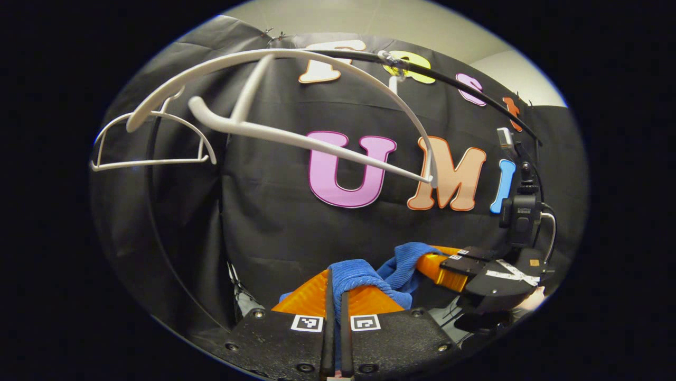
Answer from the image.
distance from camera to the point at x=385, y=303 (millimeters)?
It's roughly 80 mm from the lens.
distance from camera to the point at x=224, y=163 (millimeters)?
It's roughly 554 mm from the lens.
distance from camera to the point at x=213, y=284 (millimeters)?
It's roughly 473 mm from the lens.
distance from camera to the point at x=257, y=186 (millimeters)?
It's roughly 573 mm from the lens.
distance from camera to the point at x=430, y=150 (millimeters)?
It's roughly 219 mm from the lens.
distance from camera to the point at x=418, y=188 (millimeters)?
It's roughly 514 mm from the lens.
